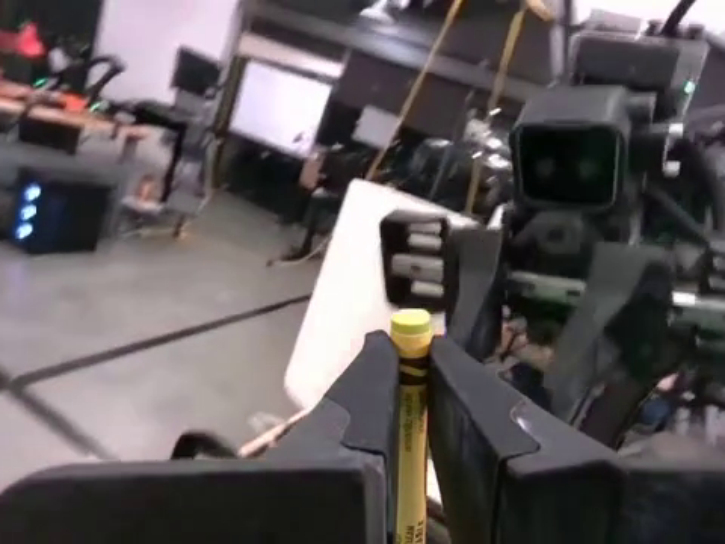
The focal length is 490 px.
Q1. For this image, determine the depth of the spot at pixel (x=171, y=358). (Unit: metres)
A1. 2.30 meters.

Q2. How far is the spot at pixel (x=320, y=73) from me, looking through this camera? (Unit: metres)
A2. 4.00 meters.

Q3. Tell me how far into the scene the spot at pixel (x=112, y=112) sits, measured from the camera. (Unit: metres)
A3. 2.88 meters.

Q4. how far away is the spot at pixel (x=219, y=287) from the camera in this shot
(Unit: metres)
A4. 3.20 meters.

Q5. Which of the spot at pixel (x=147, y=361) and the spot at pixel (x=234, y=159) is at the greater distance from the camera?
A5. The spot at pixel (x=234, y=159).

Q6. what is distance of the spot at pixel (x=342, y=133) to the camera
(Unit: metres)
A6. 3.95 meters.

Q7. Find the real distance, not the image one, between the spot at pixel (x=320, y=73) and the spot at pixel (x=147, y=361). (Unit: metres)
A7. 2.78 meters.

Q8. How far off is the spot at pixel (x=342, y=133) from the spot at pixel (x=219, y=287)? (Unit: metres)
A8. 1.62 meters.

